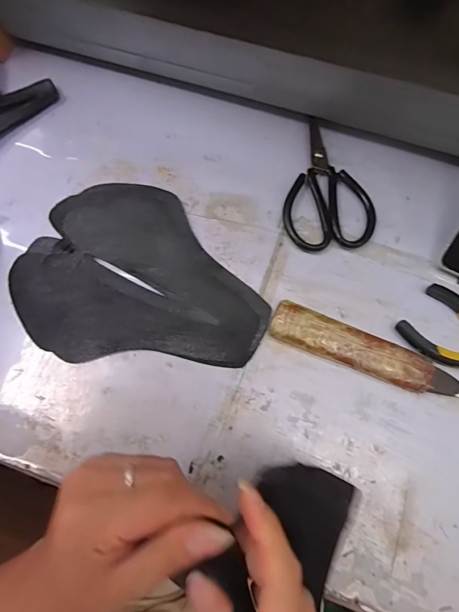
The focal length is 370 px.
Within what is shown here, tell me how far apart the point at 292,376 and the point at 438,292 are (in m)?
0.174

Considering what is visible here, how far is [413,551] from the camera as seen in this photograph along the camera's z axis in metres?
0.328

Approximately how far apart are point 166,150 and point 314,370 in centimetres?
31.1

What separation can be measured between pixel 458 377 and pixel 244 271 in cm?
24.1

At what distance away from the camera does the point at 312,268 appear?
0.408 meters

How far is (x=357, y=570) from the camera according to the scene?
1.065 ft

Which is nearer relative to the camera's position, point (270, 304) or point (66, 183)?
point (270, 304)

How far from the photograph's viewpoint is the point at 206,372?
378 mm

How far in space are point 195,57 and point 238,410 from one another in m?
0.404

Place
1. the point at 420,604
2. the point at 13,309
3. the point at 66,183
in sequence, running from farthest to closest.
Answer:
1. the point at 66,183
2. the point at 13,309
3. the point at 420,604

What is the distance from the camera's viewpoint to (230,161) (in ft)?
1.475

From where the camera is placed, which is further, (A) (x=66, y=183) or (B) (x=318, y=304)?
(A) (x=66, y=183)

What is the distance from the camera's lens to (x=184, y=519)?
198 millimetres

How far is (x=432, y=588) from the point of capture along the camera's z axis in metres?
0.319

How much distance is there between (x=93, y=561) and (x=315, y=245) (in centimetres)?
33.8

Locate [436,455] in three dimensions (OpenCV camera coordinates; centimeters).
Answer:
(19.4, 14.0, 34.7)

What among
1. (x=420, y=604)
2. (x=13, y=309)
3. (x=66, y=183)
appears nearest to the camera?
(x=420, y=604)

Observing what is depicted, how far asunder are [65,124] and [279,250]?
1.011 ft

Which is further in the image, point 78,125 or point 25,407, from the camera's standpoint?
point 78,125

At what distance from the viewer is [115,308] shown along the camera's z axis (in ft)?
1.284

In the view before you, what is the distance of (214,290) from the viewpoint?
0.396 metres

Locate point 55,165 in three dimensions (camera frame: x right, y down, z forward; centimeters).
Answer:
(-20.8, -16.7, 44.7)

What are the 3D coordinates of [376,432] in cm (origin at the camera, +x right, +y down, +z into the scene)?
(14.1, 12.1, 35.7)
